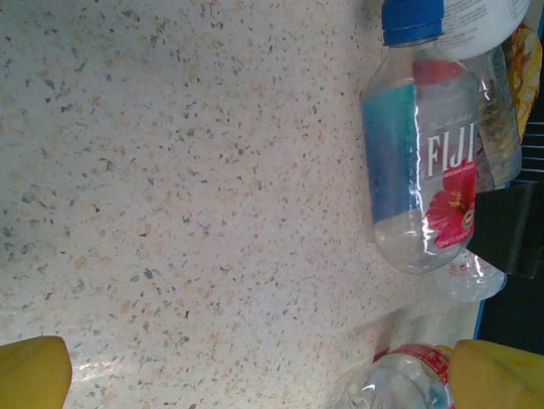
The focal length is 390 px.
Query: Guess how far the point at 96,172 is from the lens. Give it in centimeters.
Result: It's roughly 12.9 cm from the lens.
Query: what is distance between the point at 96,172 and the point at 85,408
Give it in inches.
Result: I'd say 3.4 in.
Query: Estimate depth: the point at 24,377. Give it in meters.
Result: That's 0.074 m.
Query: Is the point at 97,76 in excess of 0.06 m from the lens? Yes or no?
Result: Yes
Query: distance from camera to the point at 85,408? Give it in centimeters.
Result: Maybe 13.7 cm.
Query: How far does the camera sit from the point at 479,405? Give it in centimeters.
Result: Depth: 8.2 cm.
